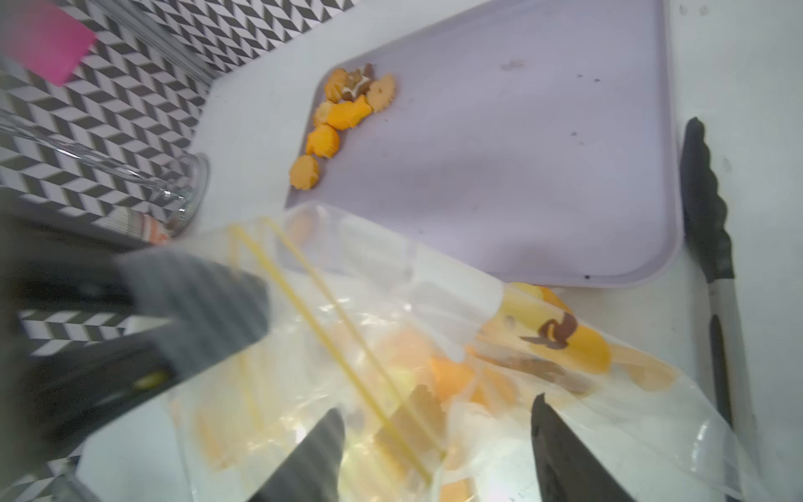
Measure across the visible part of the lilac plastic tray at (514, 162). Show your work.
Physical span: about 30.7 cm
Edges: (341, 143), (675, 143)
Apparent span = 675 - 341 = 334 px
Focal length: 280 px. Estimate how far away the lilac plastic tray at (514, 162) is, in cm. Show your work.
Distance = focal length * physical span / apparent span = 280 * 30.7 / 334 = 25.7 cm
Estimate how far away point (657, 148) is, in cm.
19.1
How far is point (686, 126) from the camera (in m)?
0.185
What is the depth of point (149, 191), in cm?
54.6
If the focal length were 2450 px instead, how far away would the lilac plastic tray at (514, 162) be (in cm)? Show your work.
Distance = focal length * physical span / apparent span = 2450 * 30.7 / 334 = 225.2 cm
